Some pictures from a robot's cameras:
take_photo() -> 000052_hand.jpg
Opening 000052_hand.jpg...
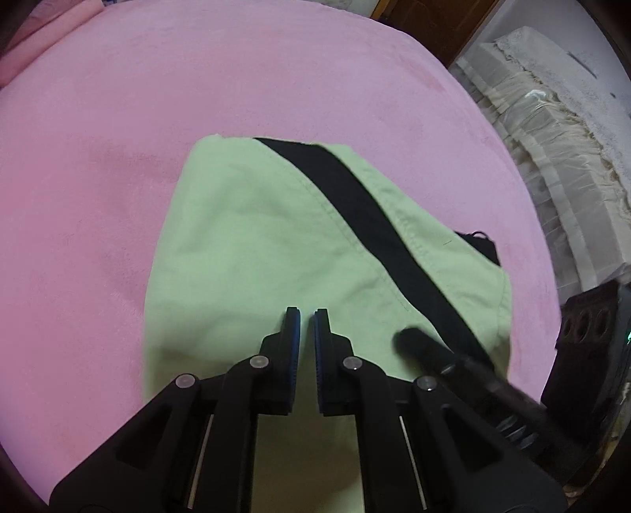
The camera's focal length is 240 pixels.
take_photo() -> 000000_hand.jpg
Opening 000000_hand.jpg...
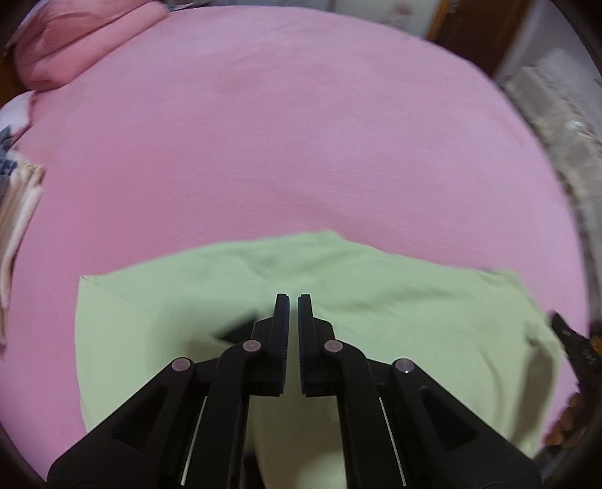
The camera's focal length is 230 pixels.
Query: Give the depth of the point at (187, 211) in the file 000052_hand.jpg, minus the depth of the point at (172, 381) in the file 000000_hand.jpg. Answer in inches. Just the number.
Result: 3.2
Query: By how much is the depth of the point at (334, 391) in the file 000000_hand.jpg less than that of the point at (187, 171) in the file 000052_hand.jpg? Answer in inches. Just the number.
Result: 3.1
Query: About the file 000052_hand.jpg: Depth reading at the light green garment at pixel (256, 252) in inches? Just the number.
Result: 5.8
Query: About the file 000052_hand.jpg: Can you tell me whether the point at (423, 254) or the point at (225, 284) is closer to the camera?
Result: point at (225, 284)
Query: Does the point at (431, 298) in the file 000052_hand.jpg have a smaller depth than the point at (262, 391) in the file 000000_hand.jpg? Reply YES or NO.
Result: NO
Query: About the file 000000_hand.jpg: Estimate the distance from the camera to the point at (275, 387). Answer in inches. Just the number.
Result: 2.5
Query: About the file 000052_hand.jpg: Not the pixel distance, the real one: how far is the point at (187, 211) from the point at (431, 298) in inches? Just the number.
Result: 7.4
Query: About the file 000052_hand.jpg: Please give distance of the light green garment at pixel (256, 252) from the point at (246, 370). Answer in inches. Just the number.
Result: 3.3
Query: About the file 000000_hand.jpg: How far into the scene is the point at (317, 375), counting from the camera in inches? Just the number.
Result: 2.7
